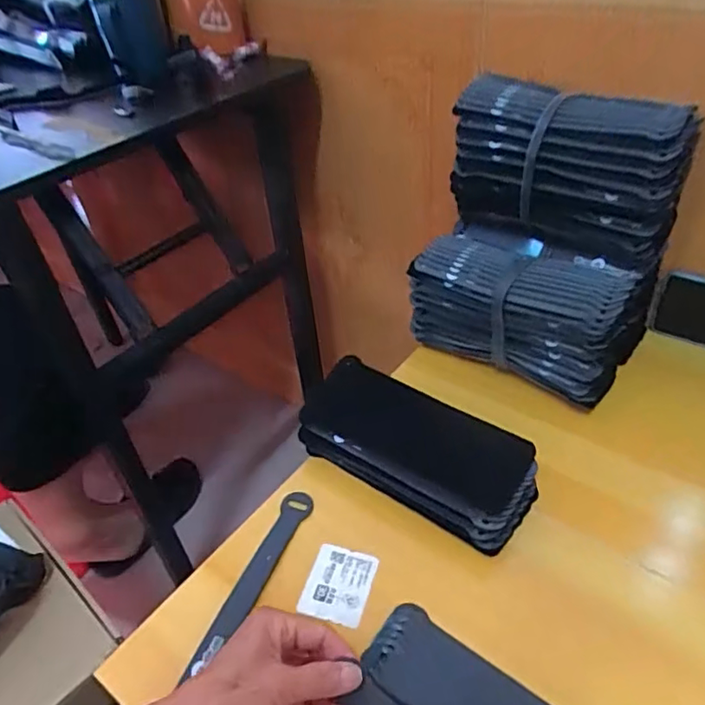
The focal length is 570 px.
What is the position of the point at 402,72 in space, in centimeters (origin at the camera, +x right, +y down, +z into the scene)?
(6.0, -33.6, 68.7)

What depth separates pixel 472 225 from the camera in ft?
2.044

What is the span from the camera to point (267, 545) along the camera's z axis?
46.4 cm

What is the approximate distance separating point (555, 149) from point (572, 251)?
4.15 inches

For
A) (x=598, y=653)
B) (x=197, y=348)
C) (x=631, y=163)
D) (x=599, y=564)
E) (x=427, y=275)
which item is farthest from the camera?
(x=197, y=348)

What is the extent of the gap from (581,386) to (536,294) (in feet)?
0.317

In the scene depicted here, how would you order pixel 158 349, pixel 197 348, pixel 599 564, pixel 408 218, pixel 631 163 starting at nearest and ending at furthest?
pixel 599 564
pixel 631 163
pixel 158 349
pixel 408 218
pixel 197 348

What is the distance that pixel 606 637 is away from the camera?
0.408 meters

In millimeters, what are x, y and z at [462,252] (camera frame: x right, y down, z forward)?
(111, -101, 581)

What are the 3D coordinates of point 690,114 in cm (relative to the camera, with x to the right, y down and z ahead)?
(28.3, -19.9, 47.9)

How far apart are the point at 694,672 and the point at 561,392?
25.4 centimetres

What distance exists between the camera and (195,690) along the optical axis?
0.313m

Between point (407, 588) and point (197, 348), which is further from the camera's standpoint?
point (197, 348)

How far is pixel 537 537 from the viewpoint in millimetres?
465

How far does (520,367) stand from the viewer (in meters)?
0.582

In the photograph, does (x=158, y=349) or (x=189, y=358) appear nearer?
(x=158, y=349)

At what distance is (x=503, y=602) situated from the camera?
17.24 inches

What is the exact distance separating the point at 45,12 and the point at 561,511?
931 mm

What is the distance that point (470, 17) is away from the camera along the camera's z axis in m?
0.607

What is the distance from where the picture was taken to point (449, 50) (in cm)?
64.9

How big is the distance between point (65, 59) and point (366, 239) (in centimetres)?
52.6

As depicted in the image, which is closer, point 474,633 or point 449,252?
point 474,633

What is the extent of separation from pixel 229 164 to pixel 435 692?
2.361 feet
